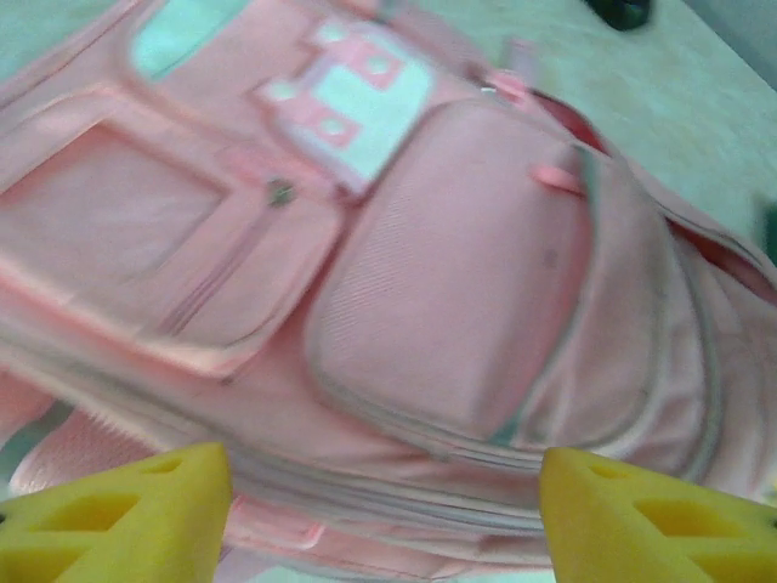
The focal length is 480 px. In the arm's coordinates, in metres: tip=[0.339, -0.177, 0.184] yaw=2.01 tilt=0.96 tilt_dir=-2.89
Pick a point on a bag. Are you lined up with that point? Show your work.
Bag: at (328, 249)
Where the gripper would land if lowered vertically: (316, 504)
Gap right in the picture: about -0.001 m
Gap up in the picture: about 0.114 m
Picture right, in the arm's axes = (cos(yaw), sin(yaw)) = (cos(2.01), sin(2.01)) = (-0.425, 0.905)
Picture up, in the arm's axes = (-sin(yaw), cos(yaw)) = (-0.905, -0.425)
Move = gap right * picture right + gap up * picture up = -0.001 * (-0.425, 0.905) + 0.114 * (-0.905, -0.425) = (-0.103, -0.049) m
New position = tip + move = (0.339, -0.177) + (-0.103, -0.049) = (0.236, -0.226) m
Distance to move = sqrt((-0.103)^2 + (-0.049)^2) = 0.114 m
Lined up (within 0.02 m)? 0.114 >= 0.02, so no
